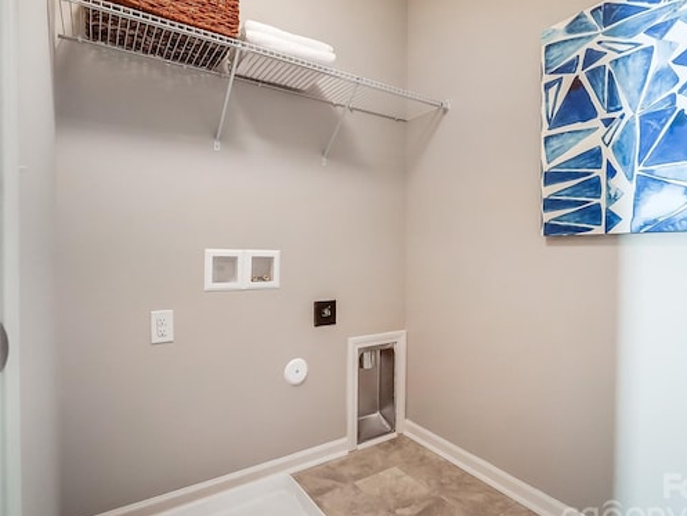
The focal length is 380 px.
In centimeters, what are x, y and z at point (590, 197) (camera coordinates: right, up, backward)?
(88, 22, -131)

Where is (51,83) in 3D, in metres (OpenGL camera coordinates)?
(-0.91, 0.55, -1.25)

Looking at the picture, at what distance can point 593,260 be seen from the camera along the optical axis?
4.37 ft

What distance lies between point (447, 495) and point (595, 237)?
4.01ft

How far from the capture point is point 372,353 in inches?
83.5

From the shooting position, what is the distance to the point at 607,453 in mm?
1293

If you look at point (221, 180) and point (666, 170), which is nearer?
point (666, 170)

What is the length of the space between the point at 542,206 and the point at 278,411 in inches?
57.7

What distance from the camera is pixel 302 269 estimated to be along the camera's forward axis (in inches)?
72.6

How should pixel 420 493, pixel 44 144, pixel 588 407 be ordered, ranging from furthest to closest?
pixel 420 493 > pixel 588 407 > pixel 44 144

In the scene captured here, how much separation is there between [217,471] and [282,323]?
67 cm

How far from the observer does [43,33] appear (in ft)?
3.47

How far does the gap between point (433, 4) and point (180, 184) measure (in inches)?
63.5

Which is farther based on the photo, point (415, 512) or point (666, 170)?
point (415, 512)

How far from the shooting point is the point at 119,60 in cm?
146

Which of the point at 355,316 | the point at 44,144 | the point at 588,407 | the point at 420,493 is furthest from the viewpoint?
the point at 355,316

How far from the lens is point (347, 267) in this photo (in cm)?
198

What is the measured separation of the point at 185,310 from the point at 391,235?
1122 mm

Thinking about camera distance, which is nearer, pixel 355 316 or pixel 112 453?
pixel 112 453

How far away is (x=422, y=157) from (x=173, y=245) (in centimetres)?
133

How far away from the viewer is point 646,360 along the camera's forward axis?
1.20 meters

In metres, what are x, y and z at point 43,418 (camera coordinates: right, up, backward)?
(-0.75, -0.40, -1.00)

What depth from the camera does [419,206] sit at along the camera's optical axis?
6.90 ft
